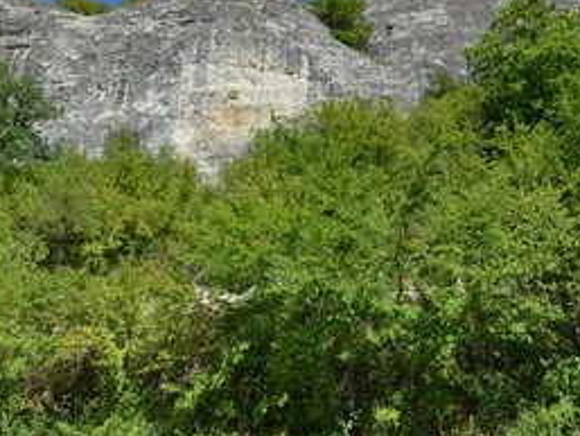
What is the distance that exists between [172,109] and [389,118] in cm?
1023

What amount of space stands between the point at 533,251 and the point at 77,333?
6736 millimetres

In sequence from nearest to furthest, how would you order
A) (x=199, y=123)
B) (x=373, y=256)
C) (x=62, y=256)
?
(x=373, y=256) < (x=62, y=256) < (x=199, y=123)

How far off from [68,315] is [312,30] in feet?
85.6

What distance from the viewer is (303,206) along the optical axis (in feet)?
31.9

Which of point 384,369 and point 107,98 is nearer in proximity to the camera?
point 384,369

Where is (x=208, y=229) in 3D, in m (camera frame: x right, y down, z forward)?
(-1.09, 0.15, 9.74)

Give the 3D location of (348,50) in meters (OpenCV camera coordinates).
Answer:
(2.91, -8.18, 33.54)

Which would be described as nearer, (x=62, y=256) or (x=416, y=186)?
(x=416, y=186)

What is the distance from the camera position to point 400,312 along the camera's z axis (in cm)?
889

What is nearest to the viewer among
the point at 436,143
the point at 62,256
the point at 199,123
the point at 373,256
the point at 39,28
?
the point at 373,256

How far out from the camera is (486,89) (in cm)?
2432

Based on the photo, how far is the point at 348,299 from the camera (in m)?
8.78

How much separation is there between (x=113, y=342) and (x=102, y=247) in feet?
13.5

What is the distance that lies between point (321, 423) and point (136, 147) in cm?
1749

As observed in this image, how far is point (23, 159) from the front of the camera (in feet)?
66.8

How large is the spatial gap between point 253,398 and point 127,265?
3.06 meters

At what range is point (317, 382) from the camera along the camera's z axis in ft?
31.3

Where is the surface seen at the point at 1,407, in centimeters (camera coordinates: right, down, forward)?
(-407, 269, 1047)

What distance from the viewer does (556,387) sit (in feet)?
30.6

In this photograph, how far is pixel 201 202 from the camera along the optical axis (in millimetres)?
15272

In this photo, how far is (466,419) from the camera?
9509mm
